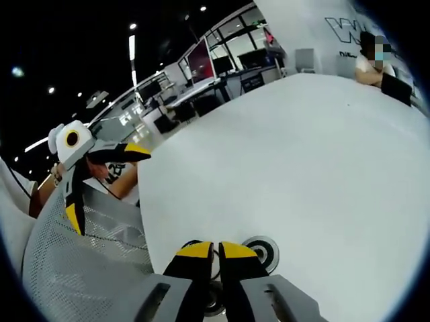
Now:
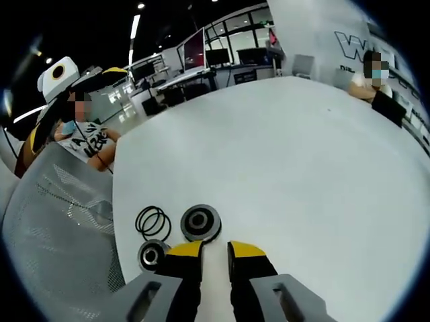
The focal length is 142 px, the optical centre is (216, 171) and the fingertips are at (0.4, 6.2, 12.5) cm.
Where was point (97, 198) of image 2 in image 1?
[120, 226]
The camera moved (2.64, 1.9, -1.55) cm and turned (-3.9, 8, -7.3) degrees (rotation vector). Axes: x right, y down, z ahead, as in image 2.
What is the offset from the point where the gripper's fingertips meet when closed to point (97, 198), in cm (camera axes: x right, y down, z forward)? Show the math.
Match in image 1: (120, 226)
Lens distortion: too large to triangulate
Depth: about 20.9 cm
Right of the camera: about -24.0 cm
Down from the camera: about 5.6 cm
Offset = (right, down, depth) - fingertips = (-24.0, 5.6, 20.9) - (0.4, 6.2, 12.5) = (-24.4, -0.6, 8.4) cm
Between the fingers? no
